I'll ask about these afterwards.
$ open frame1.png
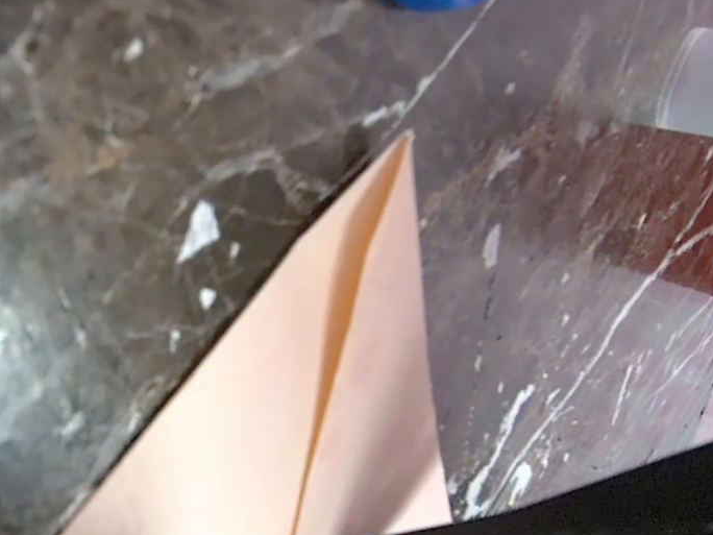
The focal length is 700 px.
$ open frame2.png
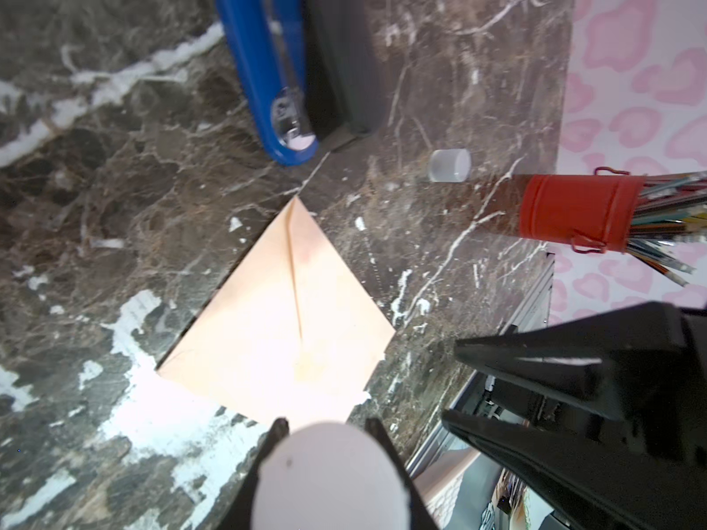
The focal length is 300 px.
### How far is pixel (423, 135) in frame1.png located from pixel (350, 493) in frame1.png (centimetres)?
Around 6.7cm.

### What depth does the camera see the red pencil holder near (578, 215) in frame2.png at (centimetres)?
Around 41.1cm.

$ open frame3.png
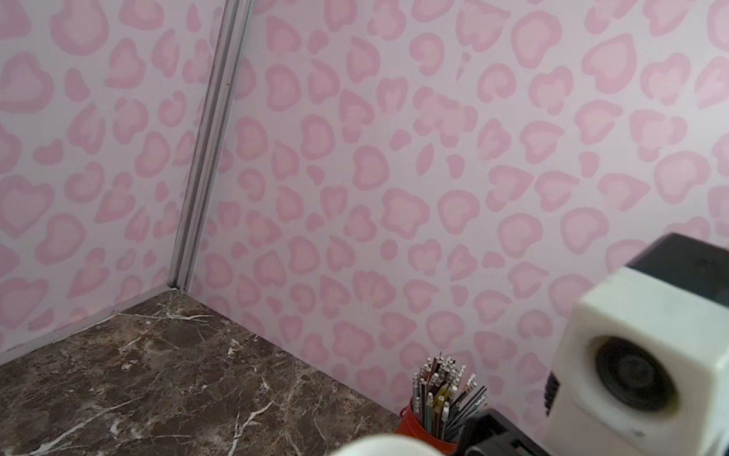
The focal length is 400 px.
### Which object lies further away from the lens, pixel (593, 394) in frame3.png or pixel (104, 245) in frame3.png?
Pixel (104, 245) in frame3.png.

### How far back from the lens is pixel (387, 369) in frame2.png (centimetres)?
Around 28.5cm.

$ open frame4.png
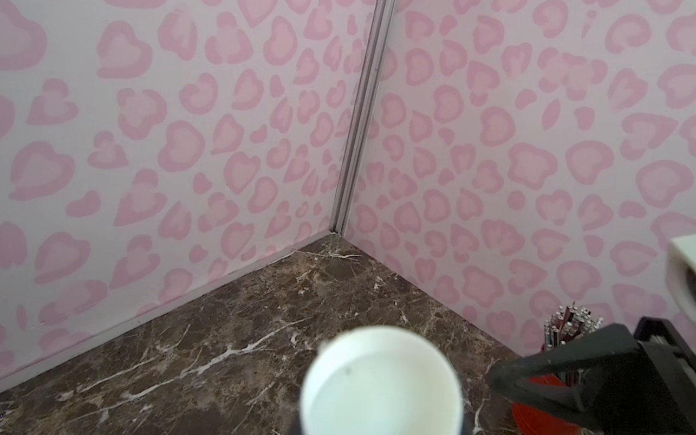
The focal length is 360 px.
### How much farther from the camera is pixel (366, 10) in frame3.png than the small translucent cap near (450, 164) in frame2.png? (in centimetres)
42.3cm.

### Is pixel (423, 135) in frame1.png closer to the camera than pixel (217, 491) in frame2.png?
Yes.

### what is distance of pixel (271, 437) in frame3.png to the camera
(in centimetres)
Around 56.1cm.

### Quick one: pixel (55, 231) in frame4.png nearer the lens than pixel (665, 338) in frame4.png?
No.

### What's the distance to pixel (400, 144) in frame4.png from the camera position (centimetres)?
Around 80.6cm.

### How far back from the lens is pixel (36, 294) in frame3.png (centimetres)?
Around 57.5cm.

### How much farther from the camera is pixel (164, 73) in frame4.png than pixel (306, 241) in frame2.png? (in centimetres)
30.8cm.

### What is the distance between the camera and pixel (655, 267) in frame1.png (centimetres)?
Around 32.6cm.

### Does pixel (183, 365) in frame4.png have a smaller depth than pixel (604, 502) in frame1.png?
No.

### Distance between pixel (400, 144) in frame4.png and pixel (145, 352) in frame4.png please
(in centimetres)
Around 57.8cm.

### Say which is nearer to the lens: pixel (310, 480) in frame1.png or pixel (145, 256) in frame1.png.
Pixel (145, 256) in frame1.png.

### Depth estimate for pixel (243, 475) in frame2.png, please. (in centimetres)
Around 18.5cm.

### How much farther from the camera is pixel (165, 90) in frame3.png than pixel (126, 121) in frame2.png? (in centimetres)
55.0cm.

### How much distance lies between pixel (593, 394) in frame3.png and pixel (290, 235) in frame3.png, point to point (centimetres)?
Around 71.3cm.

